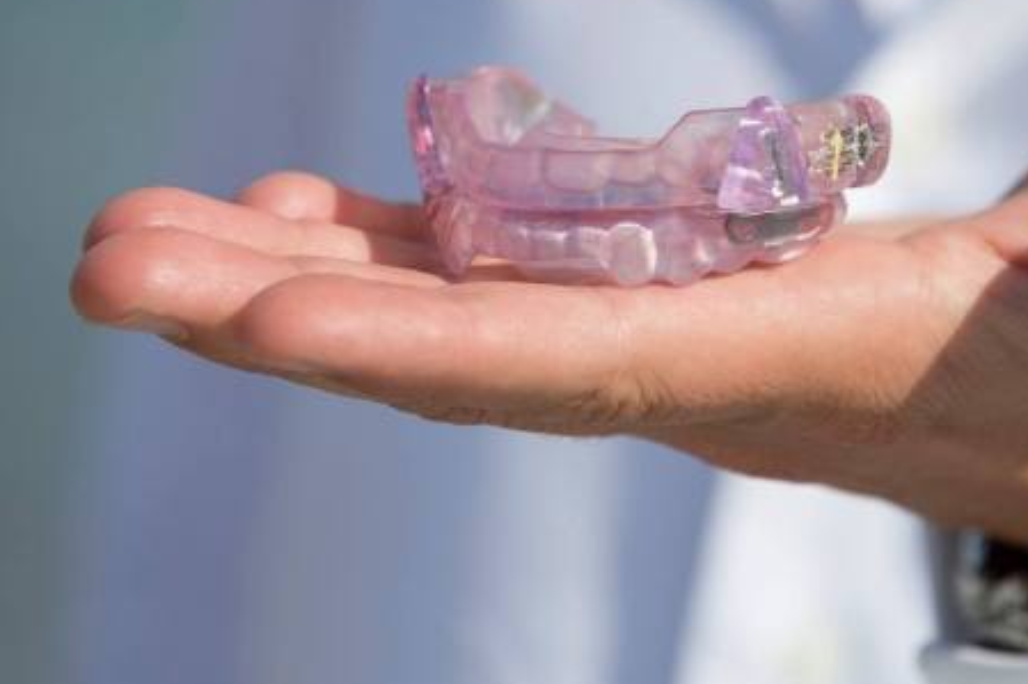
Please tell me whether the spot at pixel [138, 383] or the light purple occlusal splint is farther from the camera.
spot at pixel [138, 383]
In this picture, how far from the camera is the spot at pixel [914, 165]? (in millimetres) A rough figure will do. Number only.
459
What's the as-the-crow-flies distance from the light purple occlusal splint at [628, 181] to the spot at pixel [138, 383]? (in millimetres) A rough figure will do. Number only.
170
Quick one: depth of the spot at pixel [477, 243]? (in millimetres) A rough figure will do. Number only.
381
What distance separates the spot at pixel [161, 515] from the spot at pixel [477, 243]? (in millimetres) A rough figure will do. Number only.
161
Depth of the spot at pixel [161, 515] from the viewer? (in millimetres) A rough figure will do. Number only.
521
